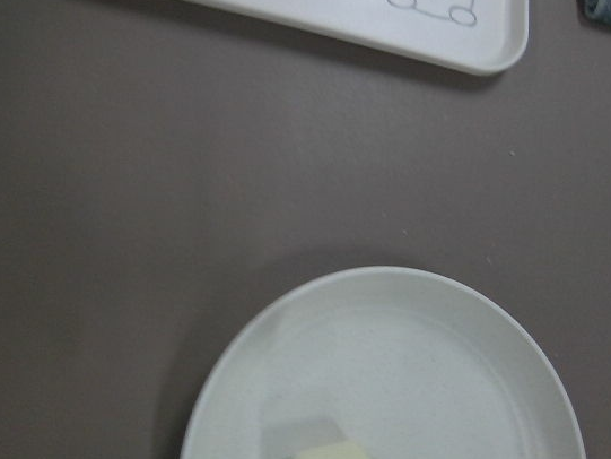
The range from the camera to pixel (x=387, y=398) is 26.3 cm.
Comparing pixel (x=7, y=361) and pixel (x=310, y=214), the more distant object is pixel (x=310, y=214).
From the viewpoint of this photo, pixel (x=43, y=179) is 25.0 cm away.
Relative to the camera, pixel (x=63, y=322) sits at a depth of 23.9 cm.
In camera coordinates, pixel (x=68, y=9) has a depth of 26.9 cm.
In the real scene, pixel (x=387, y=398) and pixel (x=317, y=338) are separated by 4.7 cm, point to point.
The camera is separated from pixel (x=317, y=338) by 25.8 cm.
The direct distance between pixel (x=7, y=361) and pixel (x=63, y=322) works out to 2.8 cm.
